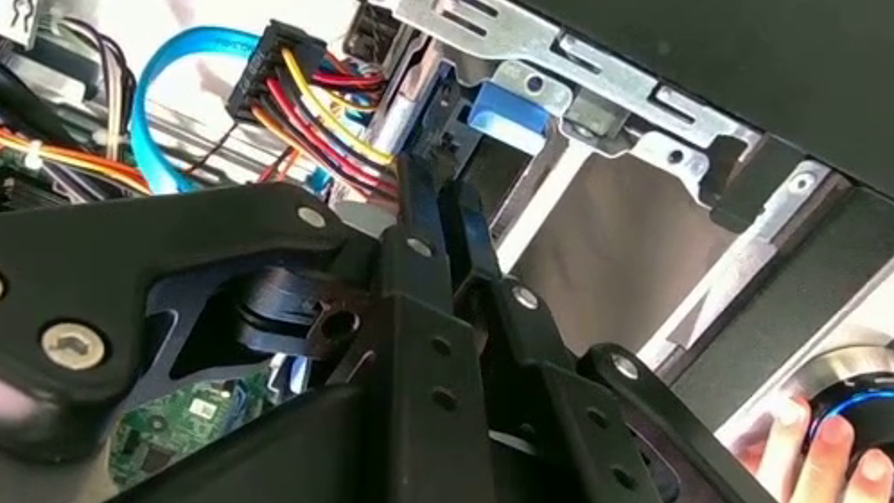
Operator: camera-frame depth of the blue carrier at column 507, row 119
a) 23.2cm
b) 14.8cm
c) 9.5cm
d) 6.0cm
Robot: b)
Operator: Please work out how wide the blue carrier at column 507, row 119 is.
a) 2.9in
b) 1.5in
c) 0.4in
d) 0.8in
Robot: c)
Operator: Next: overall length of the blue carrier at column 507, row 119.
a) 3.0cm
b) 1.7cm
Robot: b)
